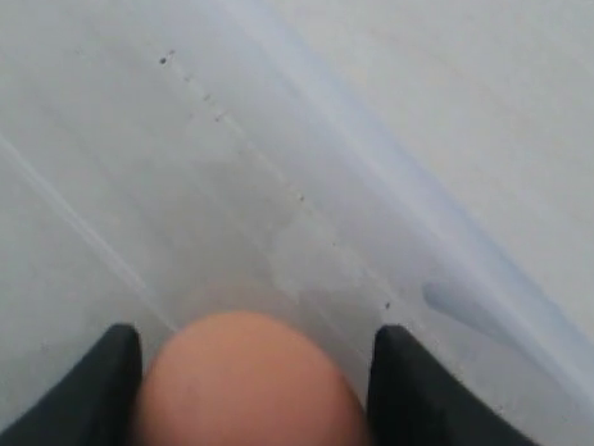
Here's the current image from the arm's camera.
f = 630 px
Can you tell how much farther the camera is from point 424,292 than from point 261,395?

0.047 m

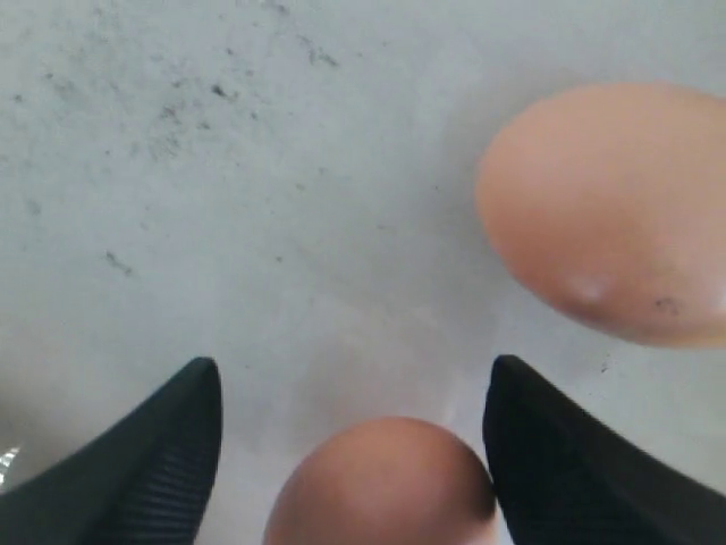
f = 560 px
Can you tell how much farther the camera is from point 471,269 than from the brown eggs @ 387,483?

0.028 m

